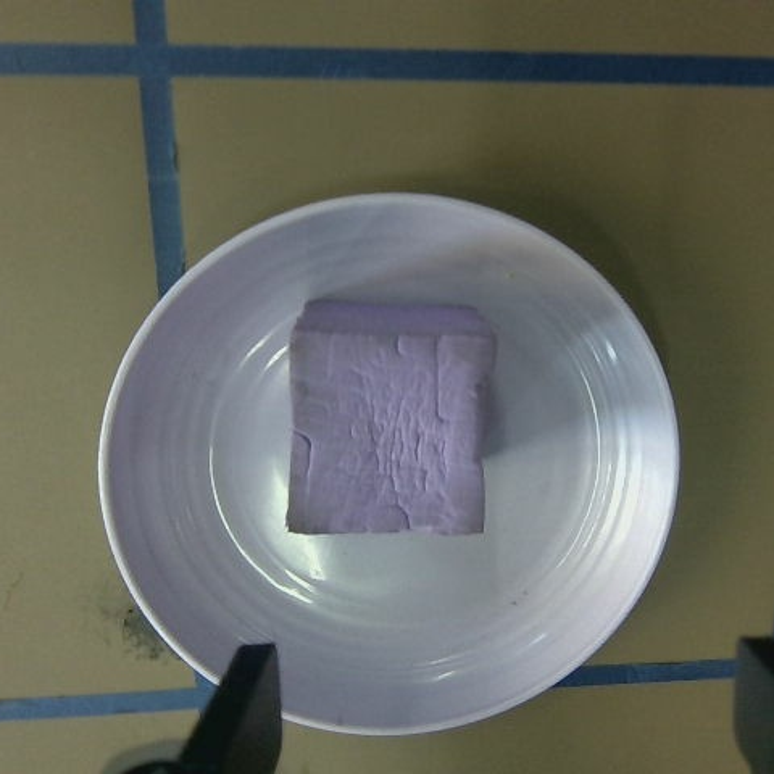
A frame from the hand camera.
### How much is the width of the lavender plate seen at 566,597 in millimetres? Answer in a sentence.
The lavender plate seen at 566,597 is approximately 199 mm in width.

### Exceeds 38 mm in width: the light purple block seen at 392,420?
yes

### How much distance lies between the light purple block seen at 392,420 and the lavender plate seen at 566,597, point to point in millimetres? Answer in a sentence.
As the crow flies, the light purple block seen at 392,420 to the lavender plate seen at 566,597 is 112 mm.

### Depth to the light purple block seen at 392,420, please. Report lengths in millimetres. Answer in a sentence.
The light purple block seen at 392,420 is at a depth of 236 mm.

